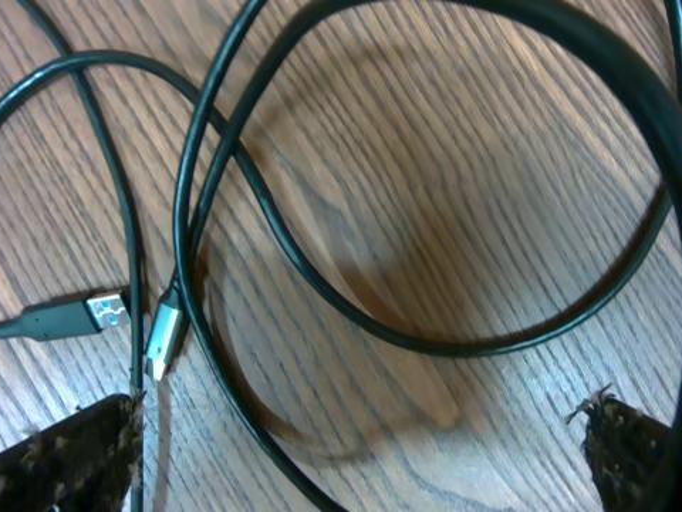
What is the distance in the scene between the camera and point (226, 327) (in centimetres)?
17.3

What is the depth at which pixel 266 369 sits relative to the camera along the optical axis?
0.17m

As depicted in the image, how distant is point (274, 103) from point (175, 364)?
0.10 metres

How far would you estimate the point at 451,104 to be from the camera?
16.3 cm

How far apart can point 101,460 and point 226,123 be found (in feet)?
0.38

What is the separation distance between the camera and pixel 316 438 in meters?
0.17

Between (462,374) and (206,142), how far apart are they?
12.6 centimetres

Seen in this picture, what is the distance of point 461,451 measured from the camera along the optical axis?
163mm

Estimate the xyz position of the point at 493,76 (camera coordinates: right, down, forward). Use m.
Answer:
(0.054, -0.064, 0.161)

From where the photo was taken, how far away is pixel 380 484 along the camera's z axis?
16.6 cm

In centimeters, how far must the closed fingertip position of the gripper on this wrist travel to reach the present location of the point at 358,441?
7.9

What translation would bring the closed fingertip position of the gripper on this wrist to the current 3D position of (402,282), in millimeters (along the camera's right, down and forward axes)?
(18, -24, 70)

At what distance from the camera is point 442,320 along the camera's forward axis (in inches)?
6.43

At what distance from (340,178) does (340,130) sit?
18mm

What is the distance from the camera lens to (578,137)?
15.8 cm

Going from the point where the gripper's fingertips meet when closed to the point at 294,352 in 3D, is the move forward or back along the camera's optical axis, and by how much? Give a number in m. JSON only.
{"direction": "forward", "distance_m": 0.075}

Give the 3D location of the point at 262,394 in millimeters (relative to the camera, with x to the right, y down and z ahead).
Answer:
(-29, 51, 171)

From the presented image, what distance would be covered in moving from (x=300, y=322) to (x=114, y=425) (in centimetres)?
8.4

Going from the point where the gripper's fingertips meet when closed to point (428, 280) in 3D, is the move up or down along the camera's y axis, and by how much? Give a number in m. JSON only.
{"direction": "up", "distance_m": 0.025}

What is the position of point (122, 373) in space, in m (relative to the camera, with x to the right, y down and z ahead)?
(-0.082, 0.044, 0.177)

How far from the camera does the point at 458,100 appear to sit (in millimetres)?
163

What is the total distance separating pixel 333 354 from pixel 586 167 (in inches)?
4.40
